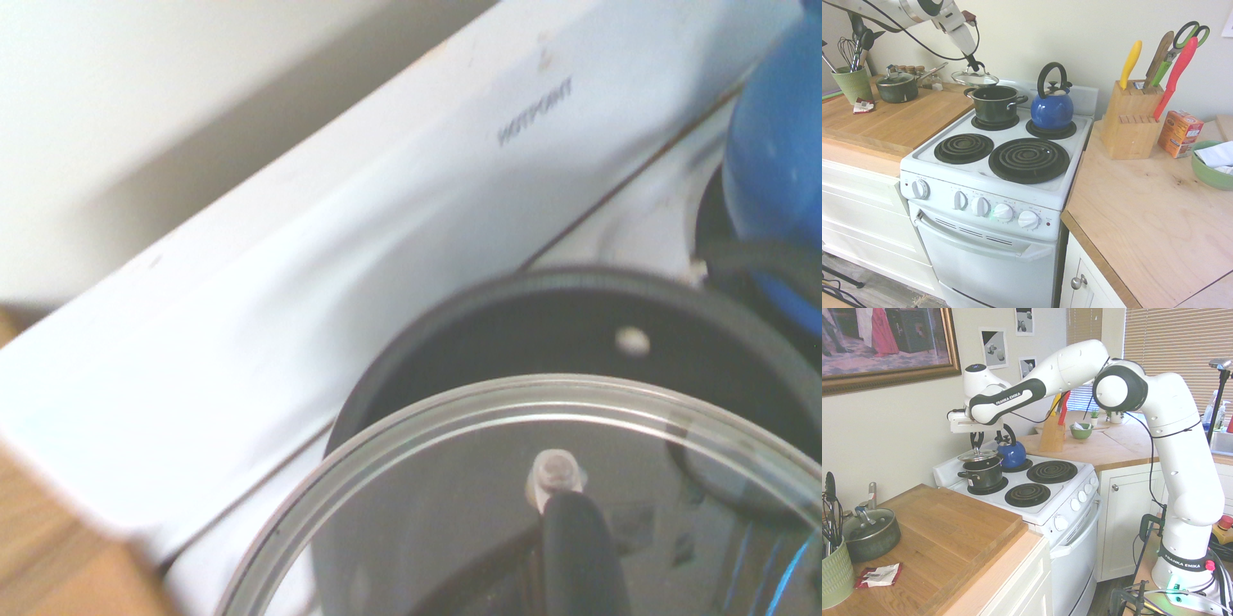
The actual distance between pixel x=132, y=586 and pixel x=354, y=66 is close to 313 mm.
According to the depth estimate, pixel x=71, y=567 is 334 mm from the camera.
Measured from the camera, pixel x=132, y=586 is 330 mm away.
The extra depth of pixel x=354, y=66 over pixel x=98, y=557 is 142 mm.
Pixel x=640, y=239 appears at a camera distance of 398 mm.
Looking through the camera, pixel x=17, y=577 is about 334 mm away.
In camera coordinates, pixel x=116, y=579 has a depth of 331 mm.
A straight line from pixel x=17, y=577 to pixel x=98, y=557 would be 35 mm long.
